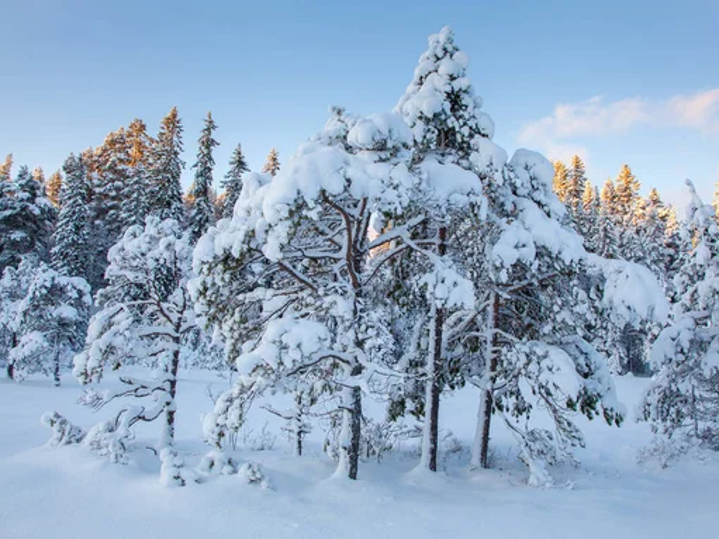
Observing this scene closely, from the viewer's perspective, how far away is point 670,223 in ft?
143

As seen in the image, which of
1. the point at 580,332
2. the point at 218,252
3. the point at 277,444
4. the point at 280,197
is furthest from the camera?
the point at 277,444

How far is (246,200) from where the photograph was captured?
26.1 ft

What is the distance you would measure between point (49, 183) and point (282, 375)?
56.1m

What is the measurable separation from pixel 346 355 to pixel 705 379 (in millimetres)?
11771

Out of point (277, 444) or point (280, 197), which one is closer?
point (280, 197)

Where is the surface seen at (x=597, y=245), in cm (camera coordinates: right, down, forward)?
(1789, -180, 3224)

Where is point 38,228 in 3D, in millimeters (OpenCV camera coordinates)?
(-23627, -3009, 33266)

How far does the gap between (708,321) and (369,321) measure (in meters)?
12.9

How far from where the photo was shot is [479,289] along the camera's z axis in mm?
10415

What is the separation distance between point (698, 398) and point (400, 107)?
40.3 ft

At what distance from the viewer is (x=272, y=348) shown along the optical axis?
6.89 metres

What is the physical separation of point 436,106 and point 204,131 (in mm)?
24514

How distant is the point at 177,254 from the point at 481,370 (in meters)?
8.76

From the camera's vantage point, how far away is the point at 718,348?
1233 centimetres

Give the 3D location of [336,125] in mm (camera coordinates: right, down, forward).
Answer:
(-428, -2748, 8407)

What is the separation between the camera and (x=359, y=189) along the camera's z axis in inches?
263

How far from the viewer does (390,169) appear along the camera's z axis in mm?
7001

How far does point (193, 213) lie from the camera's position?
90.4ft

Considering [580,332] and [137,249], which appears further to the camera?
[137,249]

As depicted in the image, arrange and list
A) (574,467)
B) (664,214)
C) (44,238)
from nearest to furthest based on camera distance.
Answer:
1. (574,467)
2. (44,238)
3. (664,214)

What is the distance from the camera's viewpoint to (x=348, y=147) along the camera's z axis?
848cm

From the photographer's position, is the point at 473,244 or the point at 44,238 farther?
the point at 44,238
